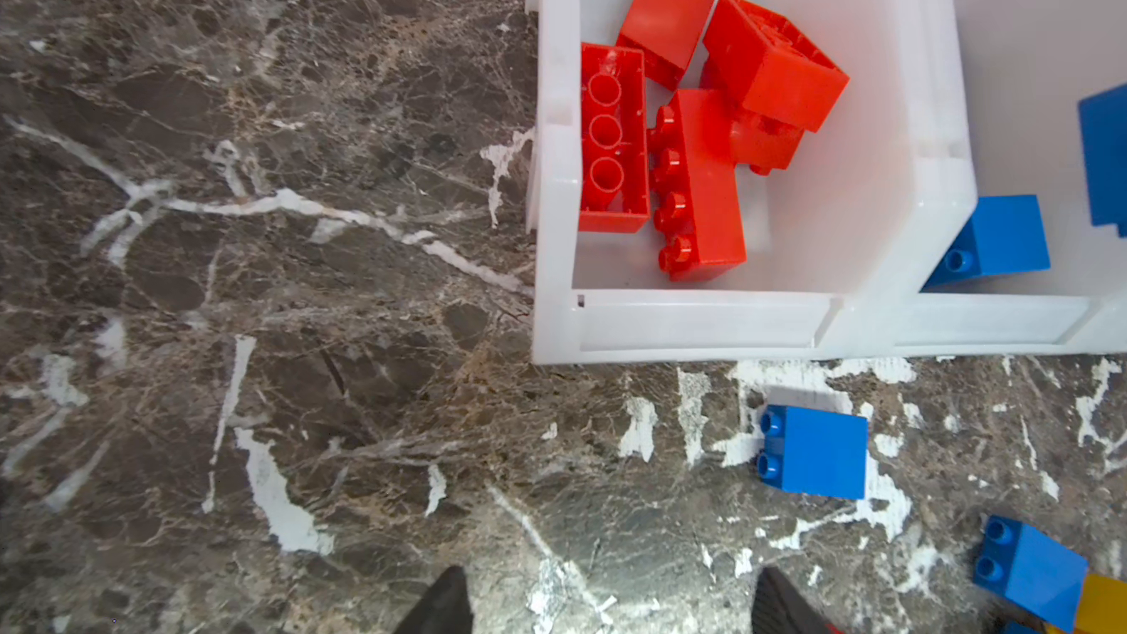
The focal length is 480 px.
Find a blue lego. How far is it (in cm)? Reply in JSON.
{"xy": [813, 459], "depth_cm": 19.4}
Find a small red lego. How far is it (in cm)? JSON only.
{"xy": [779, 77], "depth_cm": 15.7}
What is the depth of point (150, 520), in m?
0.157
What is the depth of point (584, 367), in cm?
19.4
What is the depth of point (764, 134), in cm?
18.5
